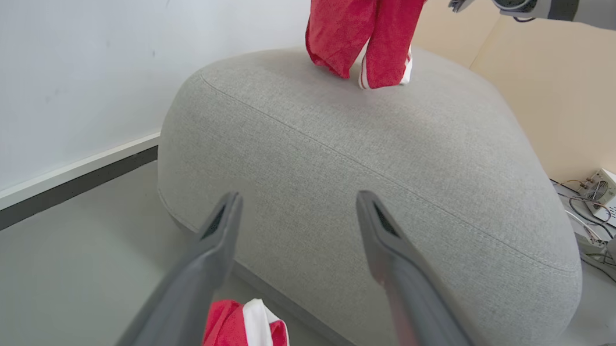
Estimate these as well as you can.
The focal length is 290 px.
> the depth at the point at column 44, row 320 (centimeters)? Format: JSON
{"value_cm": 35.2}
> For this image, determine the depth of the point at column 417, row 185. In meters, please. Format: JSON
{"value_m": 0.301}
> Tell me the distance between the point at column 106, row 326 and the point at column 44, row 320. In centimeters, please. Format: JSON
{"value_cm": 8.2}
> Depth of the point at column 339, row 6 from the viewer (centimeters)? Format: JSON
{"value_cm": 31.9}
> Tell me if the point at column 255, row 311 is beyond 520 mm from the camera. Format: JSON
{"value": false}
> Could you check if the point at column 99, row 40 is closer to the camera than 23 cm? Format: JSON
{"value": false}
